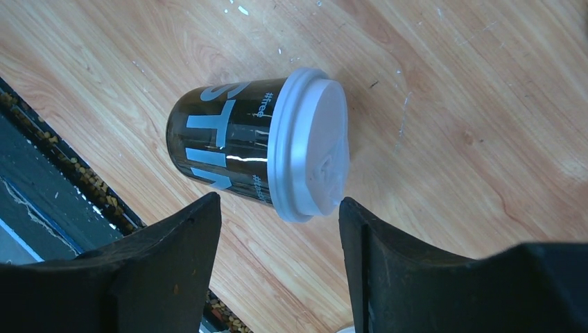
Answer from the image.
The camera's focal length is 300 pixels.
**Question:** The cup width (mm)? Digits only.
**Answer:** 71

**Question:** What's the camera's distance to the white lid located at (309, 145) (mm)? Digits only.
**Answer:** 139

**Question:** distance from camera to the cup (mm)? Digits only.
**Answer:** 145

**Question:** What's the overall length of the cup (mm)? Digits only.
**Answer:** 107

